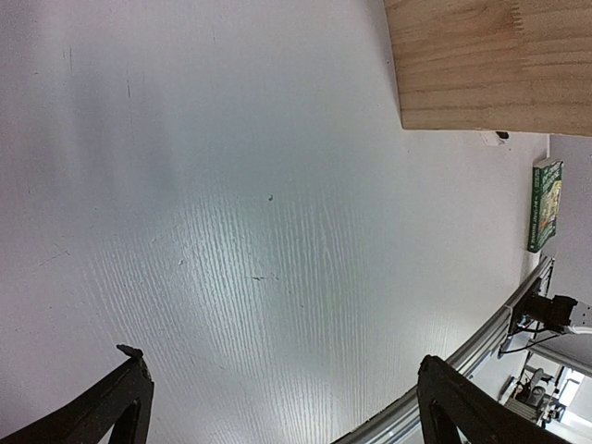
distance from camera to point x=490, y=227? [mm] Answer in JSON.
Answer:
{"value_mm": 434}
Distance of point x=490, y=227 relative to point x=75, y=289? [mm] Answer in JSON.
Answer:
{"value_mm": 536}
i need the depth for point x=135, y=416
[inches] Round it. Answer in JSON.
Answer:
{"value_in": 3}
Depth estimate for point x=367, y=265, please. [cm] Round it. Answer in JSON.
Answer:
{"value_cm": 30}
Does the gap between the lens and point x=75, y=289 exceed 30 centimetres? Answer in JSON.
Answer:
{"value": false}
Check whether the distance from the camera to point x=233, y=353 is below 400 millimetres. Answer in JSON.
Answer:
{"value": true}
